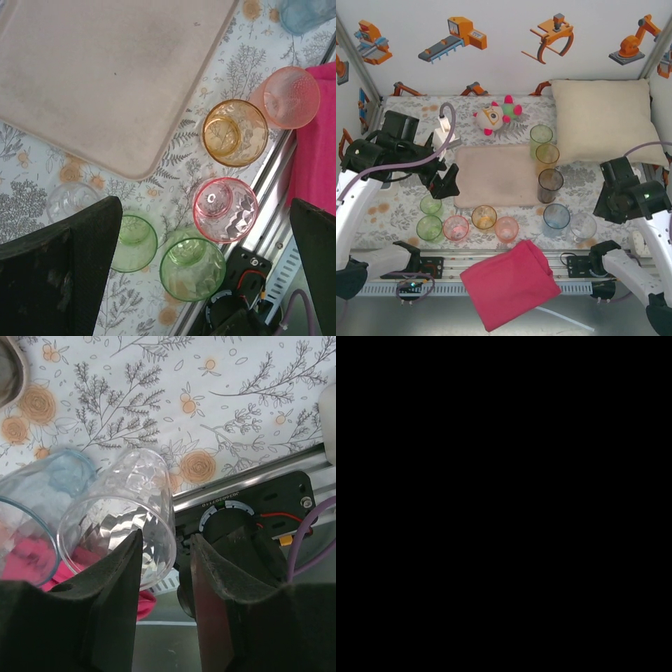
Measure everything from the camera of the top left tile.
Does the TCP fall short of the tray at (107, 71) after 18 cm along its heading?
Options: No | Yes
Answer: Yes
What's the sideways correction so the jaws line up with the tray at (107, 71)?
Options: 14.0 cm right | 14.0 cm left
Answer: 14.0 cm left
